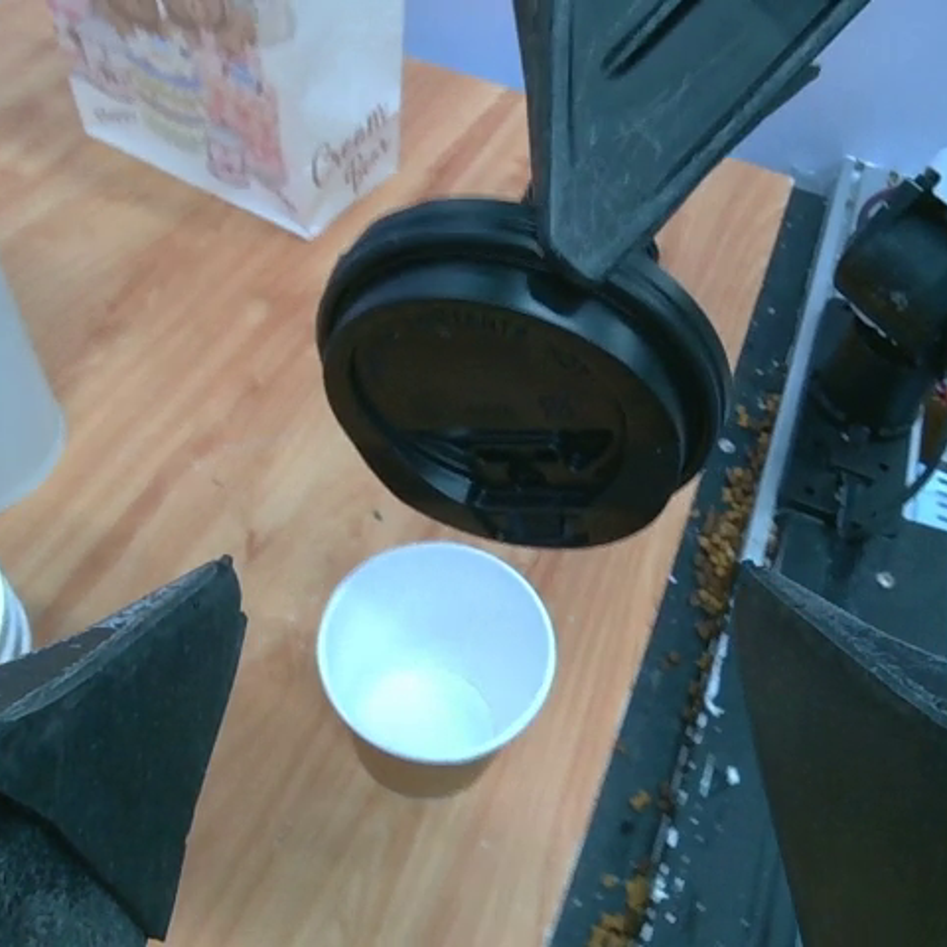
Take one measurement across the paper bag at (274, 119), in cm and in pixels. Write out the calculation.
Physical size ≈ 23.6 cm
Edges: (81, 119), (397, 119)
Apparent size = 397 - 81 = 316 px
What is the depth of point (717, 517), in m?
0.505
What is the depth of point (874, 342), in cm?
48.8
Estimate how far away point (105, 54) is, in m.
0.568
